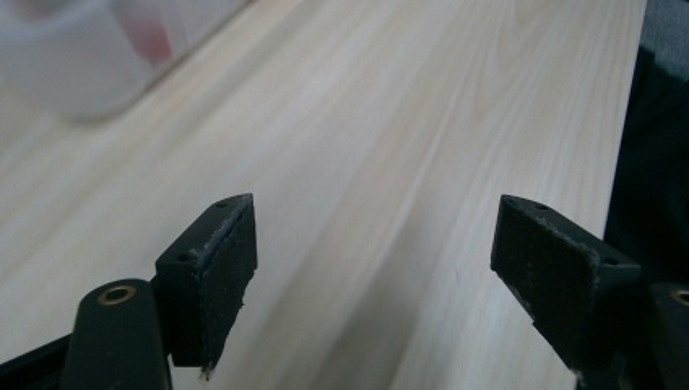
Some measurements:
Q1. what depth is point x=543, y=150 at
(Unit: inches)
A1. about 6.6 inches

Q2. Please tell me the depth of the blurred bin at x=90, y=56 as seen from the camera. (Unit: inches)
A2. about 4.7 inches

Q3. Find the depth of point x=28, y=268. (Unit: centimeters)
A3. about 12.1 centimeters

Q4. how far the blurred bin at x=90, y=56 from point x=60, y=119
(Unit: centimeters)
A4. about 4.6 centimeters

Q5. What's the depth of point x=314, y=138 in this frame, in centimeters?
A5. about 15.6 centimeters

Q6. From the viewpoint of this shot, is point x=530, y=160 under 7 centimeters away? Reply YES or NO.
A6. NO

